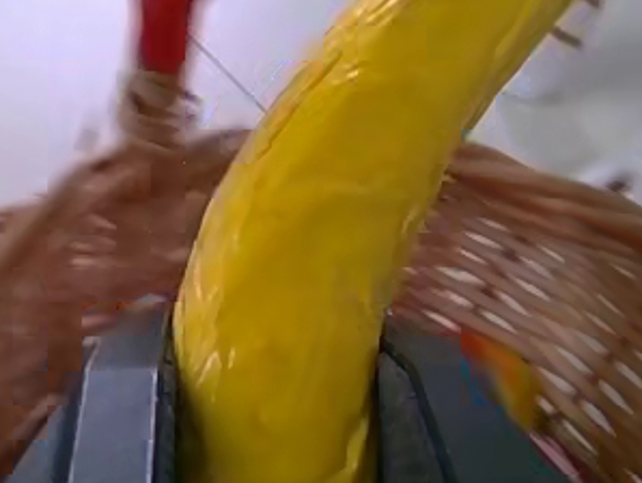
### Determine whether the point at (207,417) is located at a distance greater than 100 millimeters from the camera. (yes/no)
No.

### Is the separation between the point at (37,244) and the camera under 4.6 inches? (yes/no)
No.

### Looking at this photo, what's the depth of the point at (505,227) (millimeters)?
Roughly 216 millimeters.

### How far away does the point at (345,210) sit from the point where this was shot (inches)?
It's roughly 3.3 inches from the lens.

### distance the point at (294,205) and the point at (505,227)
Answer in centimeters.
Best guess: 14.2 centimeters.

